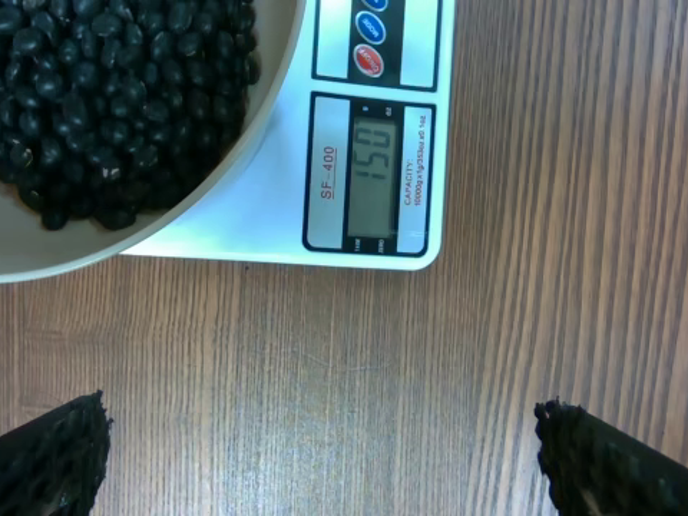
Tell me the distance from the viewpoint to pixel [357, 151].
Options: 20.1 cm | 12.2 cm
20.1 cm

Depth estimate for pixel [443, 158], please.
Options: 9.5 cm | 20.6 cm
20.6 cm

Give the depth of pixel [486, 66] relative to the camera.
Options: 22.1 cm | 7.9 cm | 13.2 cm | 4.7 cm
22.1 cm

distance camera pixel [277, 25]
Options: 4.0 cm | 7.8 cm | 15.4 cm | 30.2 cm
15.4 cm

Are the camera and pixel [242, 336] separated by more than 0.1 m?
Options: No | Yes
Yes

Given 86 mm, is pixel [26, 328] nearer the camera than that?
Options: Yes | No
No

